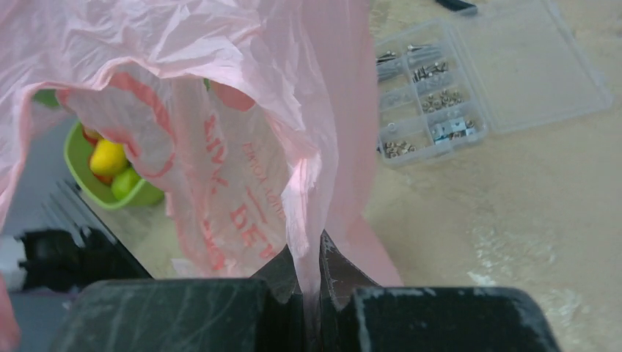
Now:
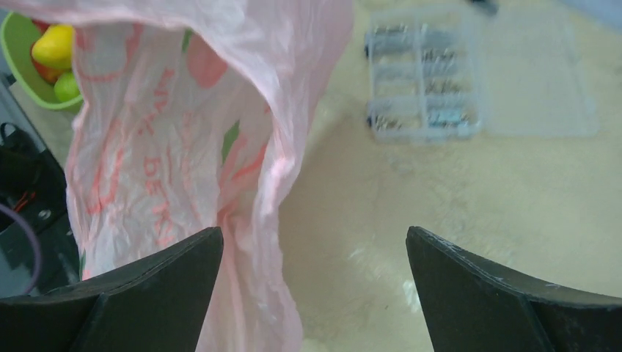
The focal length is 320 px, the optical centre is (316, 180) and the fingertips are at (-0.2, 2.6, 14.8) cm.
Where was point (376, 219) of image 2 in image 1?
[408, 242]
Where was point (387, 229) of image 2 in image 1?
[420, 250]
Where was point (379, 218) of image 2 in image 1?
[411, 240]
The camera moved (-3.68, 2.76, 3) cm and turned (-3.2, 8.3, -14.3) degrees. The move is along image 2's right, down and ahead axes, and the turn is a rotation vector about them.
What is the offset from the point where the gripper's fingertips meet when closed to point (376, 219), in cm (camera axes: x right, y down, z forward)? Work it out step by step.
In image 1: (408, 242)
Lens distortion: small
Without the rotation = (408, 242) rotated by (3.2, -8.3, 14.3) degrees = (344, 237)
Parallax in x = 344 − 376 = -32 px
Pixels from centre = 344 − 316 = 28 px
Depth = (focal length × move right − pixels from centre × move ahead) ÷ parallax = (320 × (-3.68) − 28 × 3) ÷ (-32) = (-1177.6 − 84) ÷ (-32) = -1261.6 ÷ (-32) = 39.4 cm
Right of the camera = (x − centre x) × depth ÷ focal length = (376 − 316) × 39.4 ÷ 320 = 7.4 cm
Down from the camera = (y − centre y) × depth ÷ focal length = (219 − 180) × 39.4 ÷ 320 = 4.8 cm
Offset = (right, down, depth) − fingertips = (7.4, 4.8, 39.4) − (-0.2, 2.6, 14.8) = (7.6, 2.2, 24.6) cm
Would closing now pinch that exact spot? no
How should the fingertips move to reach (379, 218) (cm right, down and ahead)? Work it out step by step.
In image 1: (411, 240)
Lens distortion: small
Without the rotation = (411, 240) rotated by (3.2, -8.3, 14.3) degrees = (347, 235)
Parallax in x = 347 − 379 = -32 px
Pixels from centre = 347 − 316 = 31 px
Depth = (focal length × move right − pixels from centre × move ahead) ÷ parallax = (320 × (-3.68) − 31 × 3) ÷ (-32) = (-1177.6 − 93) ÷ (-32) = -1270.6 ÷ (-32) = 39.7 cm
Right of the camera = (x − centre x) × depth ÷ focal length = (379 − 316) × 39.7 ÷ 320 = 7.8 cm
Down from the camera = (y − centre y) × depth ÷ focal length = (218 − 180) × 39.7 ÷ 320 = 4.7 cm
Offset = (right, down, depth) − fingertips = (7.8, 4.7, 39.7) − (-0.2, 2.6, 14.8) = (8.0, 2.1, 24.9) cm
Would closing now pinch that exact spot? no
